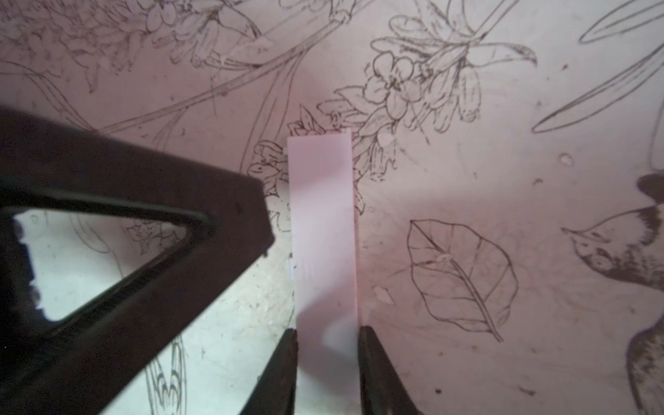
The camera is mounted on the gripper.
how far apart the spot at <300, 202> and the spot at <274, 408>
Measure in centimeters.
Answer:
6 cm.
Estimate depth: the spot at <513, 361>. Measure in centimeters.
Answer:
9 cm.
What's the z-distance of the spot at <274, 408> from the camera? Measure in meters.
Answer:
0.06 m.
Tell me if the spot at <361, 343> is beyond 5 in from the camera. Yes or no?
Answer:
No.
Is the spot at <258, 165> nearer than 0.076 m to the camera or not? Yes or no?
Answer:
No.
